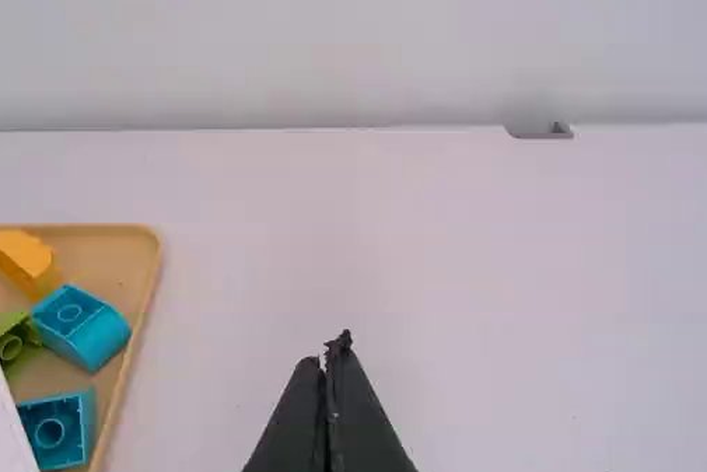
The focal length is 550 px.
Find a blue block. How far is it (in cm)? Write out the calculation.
Pixel: (81, 327)
Edge pixels: (36, 304), (121, 349)
Size in the image = sqrt((121 - 36)**2 + (349 - 304)**2) = 96 px
Real size ~ 5.9 cm
Distance = focal length * real size / size in the image = 550 * 5.9 / 96 = 33.8 cm
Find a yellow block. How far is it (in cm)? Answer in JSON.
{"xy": [25, 264], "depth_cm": 33.9}
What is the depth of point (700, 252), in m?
0.41
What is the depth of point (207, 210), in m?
0.45
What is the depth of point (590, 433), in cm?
28.7
